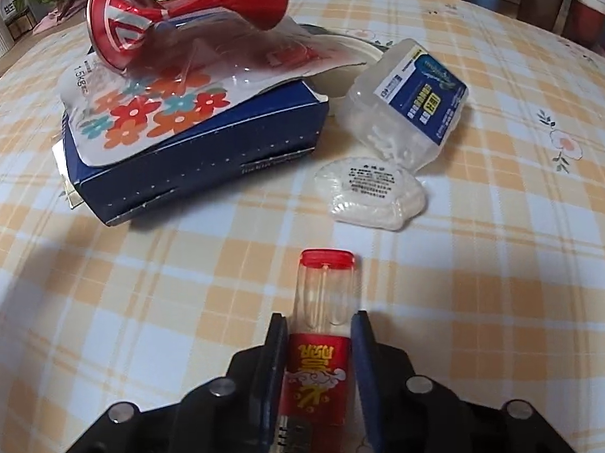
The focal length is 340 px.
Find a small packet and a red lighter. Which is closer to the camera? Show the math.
Small packet: pixel (368, 192), depth ≈ 14.7 cm
Red lighter: pixel (314, 402), depth ≈ 10.9 cm
Comparison: 10.9 < 14.7
Answer: red lighter
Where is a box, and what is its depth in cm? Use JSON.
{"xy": [271, 129], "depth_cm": 14.1}
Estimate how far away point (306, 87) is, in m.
0.146
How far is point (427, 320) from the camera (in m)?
0.130
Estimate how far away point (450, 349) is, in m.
0.123
